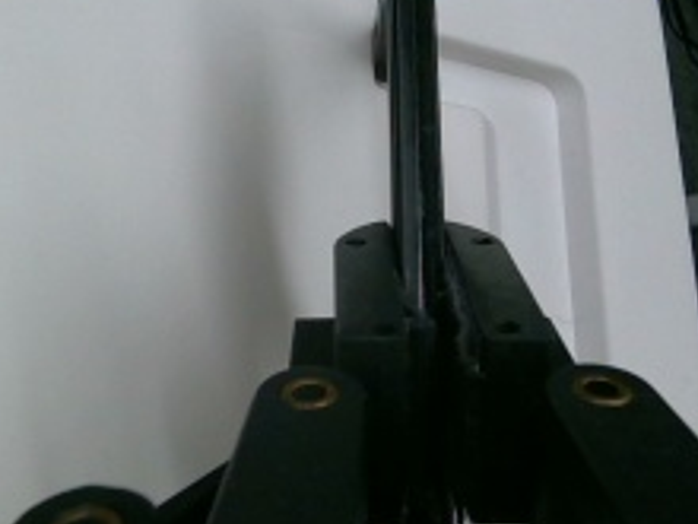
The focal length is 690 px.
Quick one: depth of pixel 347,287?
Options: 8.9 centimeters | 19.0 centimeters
8.9 centimeters

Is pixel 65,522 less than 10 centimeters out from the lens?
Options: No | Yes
Yes

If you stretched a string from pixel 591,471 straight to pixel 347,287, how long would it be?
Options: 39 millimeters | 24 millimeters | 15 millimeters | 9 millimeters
39 millimeters

